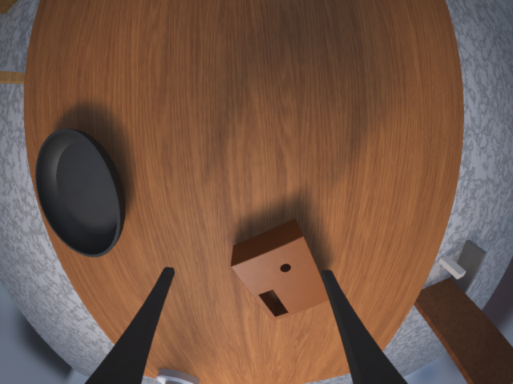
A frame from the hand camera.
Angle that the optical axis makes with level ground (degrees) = 72
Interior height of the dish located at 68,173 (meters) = 0.023
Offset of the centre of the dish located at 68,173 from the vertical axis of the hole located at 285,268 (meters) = 0.202
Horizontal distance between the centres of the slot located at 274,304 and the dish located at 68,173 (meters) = 0.213
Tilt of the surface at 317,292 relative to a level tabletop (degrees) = 0
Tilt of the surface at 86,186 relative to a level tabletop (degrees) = 0
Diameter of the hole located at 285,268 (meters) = 0.009
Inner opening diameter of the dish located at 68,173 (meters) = 0.120
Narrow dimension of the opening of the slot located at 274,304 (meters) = 0.014
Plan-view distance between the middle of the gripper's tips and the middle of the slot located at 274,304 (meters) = 0.062
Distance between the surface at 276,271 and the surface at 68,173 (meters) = 0.225
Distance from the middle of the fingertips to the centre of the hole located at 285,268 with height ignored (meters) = 0.032
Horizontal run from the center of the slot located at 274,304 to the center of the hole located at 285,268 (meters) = 0.044
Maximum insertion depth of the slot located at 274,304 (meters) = 0.018
